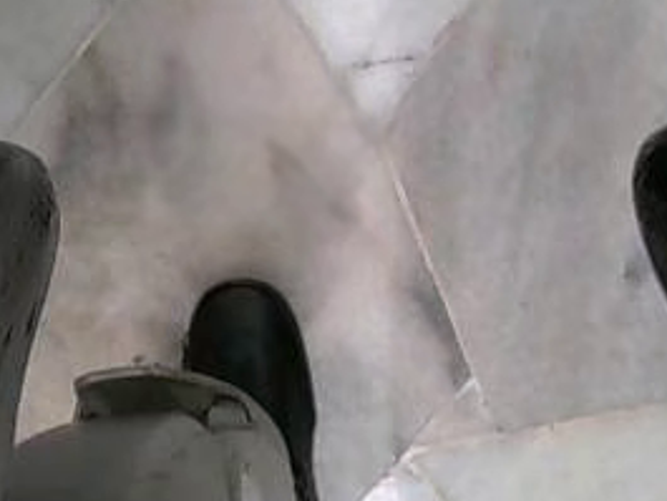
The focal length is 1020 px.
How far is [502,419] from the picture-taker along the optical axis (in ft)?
2.065

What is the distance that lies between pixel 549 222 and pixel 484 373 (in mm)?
98

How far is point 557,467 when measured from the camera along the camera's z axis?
63.3cm

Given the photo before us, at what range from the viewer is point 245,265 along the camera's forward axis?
61.6cm

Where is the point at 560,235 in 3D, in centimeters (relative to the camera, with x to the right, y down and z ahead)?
(13.2, -1.0, 62.0)

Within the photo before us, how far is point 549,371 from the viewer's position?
627 millimetres

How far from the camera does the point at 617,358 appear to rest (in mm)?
628

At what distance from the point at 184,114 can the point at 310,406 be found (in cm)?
18.9

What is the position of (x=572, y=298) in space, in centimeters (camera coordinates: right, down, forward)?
(13.9, 2.7, 62.4)

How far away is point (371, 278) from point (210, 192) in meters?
0.109

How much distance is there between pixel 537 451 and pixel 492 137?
0.189 m

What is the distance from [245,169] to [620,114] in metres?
0.223

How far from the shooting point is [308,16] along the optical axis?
0.604m

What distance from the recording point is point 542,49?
2.005 feet

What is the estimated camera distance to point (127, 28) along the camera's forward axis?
1.976 feet

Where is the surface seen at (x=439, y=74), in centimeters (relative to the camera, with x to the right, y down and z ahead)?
(6.1, -10.5, 61.0)

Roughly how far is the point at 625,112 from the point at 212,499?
1.486ft

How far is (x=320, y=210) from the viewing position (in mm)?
614
